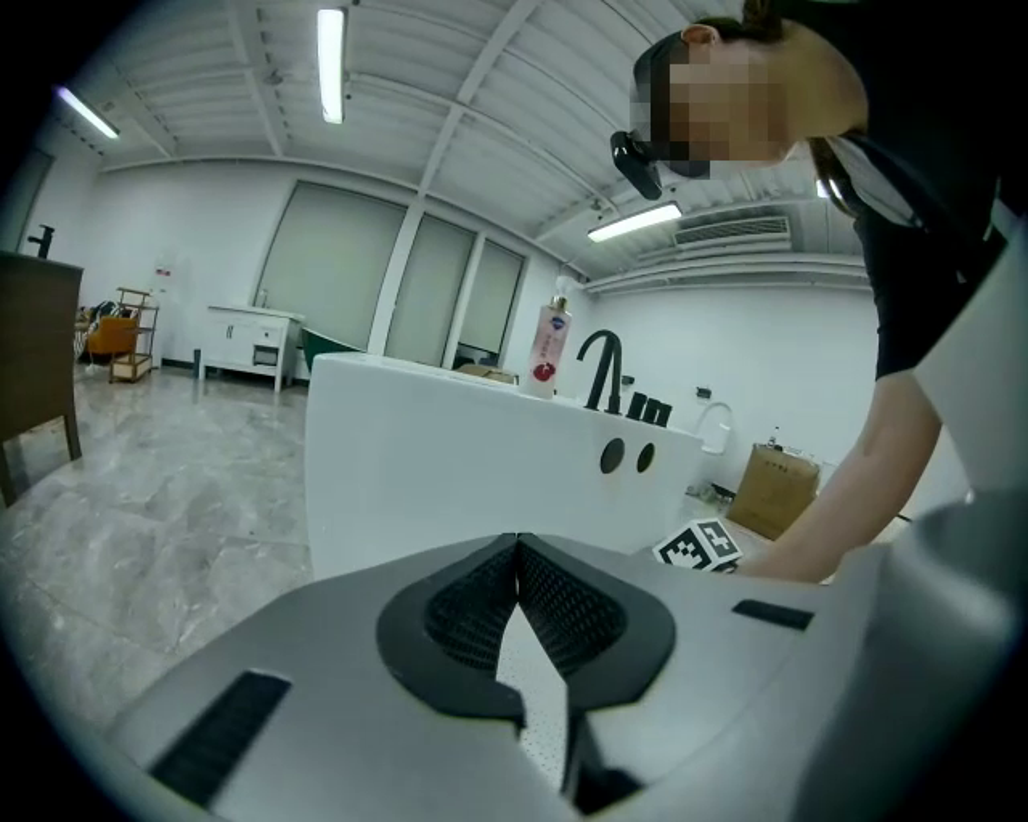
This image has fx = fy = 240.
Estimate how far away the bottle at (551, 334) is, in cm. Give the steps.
Physical size ≈ 21.2 cm
Edges: (536, 395), (561, 295)
Apparent size = √((561 − 536)² + (395 − 295)²) = 103 px
Distance = focal length × physical size ÷ apparent size = 240 × 21.2 ÷ 103 = 49.4 cm
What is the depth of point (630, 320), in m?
3.493
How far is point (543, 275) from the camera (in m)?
3.614
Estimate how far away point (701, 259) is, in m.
2.126
